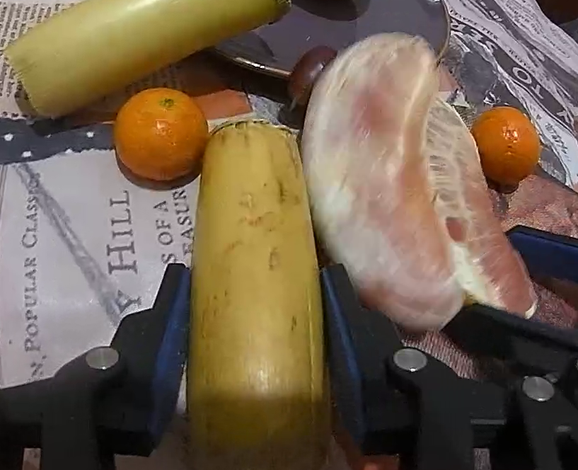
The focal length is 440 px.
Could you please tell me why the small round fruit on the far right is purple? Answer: The small round fruit on the far right is actually orange, not purple.
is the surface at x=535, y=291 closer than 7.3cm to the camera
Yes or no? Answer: No.
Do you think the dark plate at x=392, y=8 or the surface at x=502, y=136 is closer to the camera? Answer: The surface at x=502, y=136.
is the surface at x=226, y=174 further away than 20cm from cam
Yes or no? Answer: No.
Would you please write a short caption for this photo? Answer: Gripper among assorted produce on a printed surface
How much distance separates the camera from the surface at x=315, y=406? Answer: 9.5cm.
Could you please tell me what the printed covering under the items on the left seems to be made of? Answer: Paper or printed fabric
